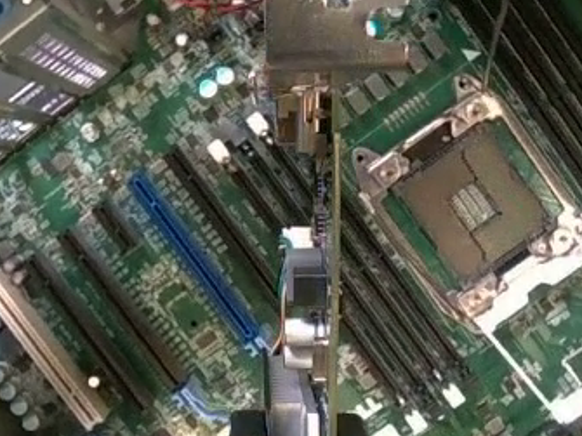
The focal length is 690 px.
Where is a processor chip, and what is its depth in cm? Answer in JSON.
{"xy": [471, 200], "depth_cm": 30.6}
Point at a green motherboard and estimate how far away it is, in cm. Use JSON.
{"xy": [185, 96], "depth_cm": 30.9}
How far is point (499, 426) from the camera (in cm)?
31.4
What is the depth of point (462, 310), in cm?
30.4
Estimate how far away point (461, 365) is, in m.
0.30
